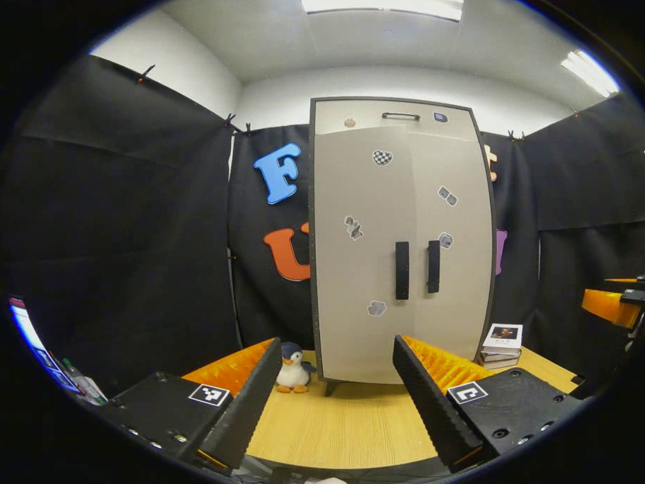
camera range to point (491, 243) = 18.4 inches.
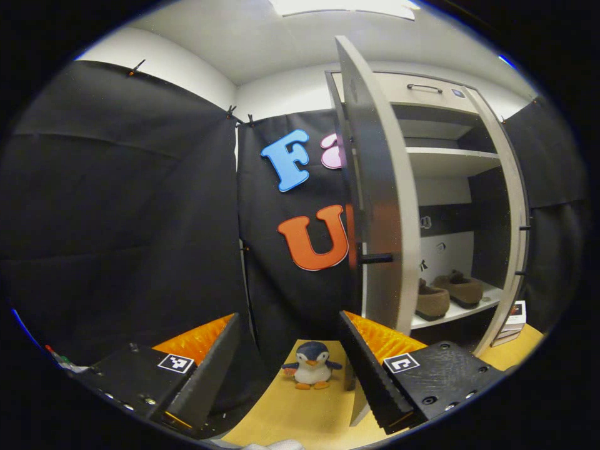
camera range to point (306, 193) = 36.7 inches.
